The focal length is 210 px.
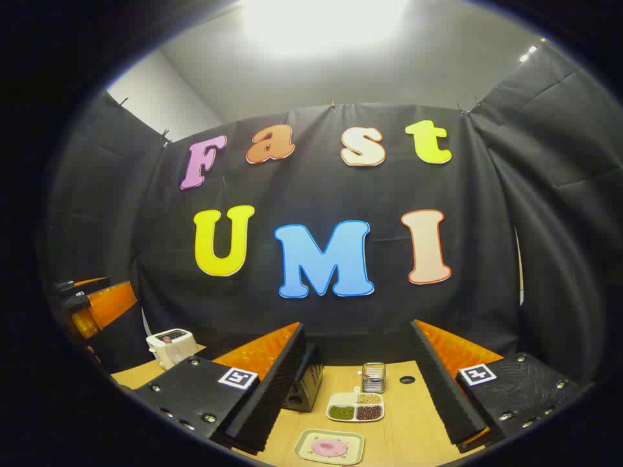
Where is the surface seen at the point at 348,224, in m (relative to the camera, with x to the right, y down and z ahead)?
(0.132, -0.036, 0.746)

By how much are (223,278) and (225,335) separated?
0.955ft

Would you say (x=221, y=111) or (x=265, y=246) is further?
(x=221, y=111)

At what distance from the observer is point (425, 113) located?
79.8cm

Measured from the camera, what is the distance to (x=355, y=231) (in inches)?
29.00

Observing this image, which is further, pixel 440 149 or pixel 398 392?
pixel 440 149

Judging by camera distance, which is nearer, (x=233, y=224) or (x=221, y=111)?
(x=233, y=224)

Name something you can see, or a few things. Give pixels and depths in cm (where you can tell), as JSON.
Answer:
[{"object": "white toaster", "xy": [171, 344]}, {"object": "metal holder", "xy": [374, 376], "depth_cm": 47.2}]

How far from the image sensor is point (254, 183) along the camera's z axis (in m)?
0.847

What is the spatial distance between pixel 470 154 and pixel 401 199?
0.475 meters

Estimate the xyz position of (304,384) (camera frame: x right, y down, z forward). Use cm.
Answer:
(-4.5, 42.4, 39.1)

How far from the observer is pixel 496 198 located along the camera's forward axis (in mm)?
601

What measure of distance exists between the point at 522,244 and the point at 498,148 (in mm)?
514

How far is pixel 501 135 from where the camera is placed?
21.01 inches

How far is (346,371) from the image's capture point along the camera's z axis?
0.609 metres

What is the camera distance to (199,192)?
2.915 ft

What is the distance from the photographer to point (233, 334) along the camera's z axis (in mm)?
756

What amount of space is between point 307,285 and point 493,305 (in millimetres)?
746
